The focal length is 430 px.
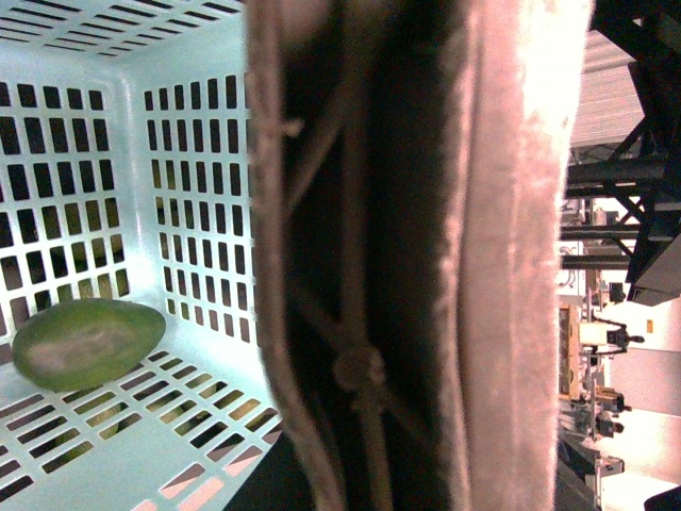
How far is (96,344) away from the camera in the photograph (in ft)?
0.903

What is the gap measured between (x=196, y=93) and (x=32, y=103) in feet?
0.318

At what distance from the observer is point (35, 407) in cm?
27.1

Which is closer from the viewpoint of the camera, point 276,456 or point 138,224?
point 276,456

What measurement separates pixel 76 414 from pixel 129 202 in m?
0.152

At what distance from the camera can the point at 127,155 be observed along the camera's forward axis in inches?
12.26

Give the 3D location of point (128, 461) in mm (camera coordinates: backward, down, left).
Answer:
(-239, 114, 120)

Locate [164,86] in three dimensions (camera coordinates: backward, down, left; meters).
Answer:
(-0.284, -0.117, 0.118)

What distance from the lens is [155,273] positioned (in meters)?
0.341

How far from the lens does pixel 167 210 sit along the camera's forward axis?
0.317 metres

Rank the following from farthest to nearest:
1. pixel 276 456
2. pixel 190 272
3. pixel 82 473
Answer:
pixel 190 272, pixel 82 473, pixel 276 456

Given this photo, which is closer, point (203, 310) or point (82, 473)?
point (82, 473)

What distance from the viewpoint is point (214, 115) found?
0.270m

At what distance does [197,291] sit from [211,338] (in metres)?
0.037

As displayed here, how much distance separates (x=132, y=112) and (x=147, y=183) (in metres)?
0.051

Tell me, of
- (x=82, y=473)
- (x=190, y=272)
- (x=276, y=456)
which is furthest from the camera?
(x=190, y=272)

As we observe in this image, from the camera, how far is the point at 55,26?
0.713 feet

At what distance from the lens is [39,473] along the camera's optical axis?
0.228m

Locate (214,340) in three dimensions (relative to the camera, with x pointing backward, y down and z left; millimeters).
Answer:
(-324, 60, 96)

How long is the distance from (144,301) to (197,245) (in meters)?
0.080

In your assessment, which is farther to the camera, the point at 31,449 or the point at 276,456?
the point at 31,449

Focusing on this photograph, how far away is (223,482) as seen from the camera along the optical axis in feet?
0.748

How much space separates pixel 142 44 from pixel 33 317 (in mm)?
183
